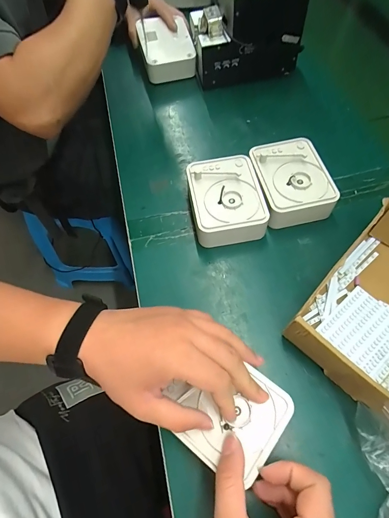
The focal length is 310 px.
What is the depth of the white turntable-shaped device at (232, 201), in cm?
44.8
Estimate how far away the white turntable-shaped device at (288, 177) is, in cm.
45.7
